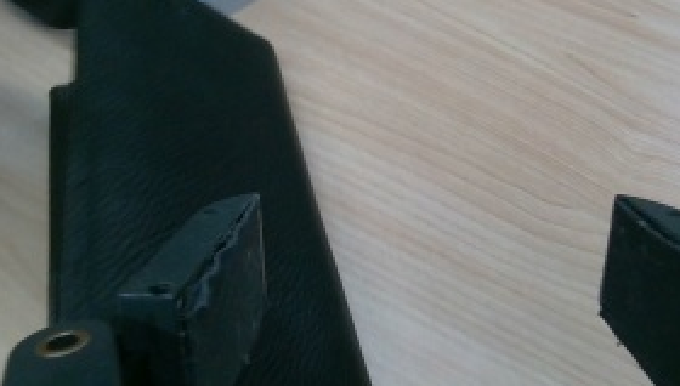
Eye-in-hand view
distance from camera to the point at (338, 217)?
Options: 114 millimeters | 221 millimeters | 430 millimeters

221 millimeters

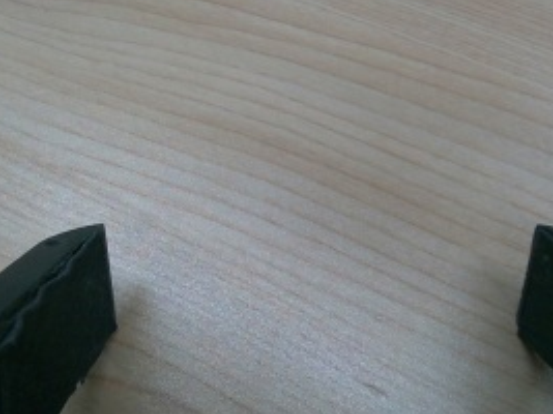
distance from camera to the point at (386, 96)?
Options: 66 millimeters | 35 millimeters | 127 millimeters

127 millimeters

